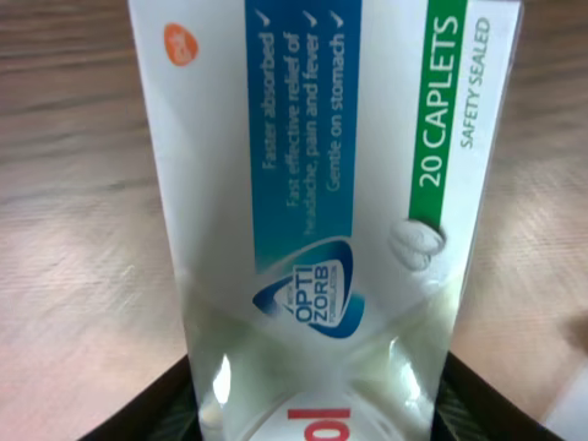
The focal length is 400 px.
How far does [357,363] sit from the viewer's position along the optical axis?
6.9cm

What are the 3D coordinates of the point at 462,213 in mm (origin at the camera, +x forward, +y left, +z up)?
(61, -26, 1)

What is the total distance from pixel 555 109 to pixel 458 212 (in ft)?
0.14

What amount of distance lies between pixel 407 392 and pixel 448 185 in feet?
0.13

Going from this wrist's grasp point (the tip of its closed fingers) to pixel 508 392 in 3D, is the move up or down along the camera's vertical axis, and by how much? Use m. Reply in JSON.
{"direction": "down", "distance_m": 0.030}

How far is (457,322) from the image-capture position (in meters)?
0.12

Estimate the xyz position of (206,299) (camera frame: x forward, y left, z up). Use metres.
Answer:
(0.066, 0.014, -0.013)

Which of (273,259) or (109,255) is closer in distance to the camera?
(273,259)

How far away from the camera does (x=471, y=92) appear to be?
0.05 m

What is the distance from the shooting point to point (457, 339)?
12.4 centimetres

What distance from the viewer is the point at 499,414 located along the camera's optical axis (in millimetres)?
58

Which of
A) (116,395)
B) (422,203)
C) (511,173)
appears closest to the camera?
(422,203)

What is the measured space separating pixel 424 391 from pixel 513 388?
0.310 ft

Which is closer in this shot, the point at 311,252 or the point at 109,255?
the point at 311,252

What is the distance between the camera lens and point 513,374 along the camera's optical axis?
134mm

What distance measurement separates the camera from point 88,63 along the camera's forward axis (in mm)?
78

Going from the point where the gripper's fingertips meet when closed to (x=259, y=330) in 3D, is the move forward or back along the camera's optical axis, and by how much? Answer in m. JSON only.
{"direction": "back", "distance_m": 0.027}

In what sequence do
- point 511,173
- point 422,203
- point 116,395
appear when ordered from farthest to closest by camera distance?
point 116,395
point 511,173
point 422,203

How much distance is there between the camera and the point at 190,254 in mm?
64

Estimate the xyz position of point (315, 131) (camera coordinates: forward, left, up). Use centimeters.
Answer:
(5.6, -0.3, 1.3)

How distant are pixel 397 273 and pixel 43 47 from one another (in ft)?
0.25

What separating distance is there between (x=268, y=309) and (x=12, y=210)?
7.1cm

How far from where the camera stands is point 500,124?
83mm

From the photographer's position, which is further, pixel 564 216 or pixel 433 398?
pixel 564 216

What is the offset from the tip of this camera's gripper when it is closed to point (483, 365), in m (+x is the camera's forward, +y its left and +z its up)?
(0.036, -0.059, -0.016)

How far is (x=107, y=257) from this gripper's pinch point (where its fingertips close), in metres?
0.06

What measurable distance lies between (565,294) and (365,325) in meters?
0.08
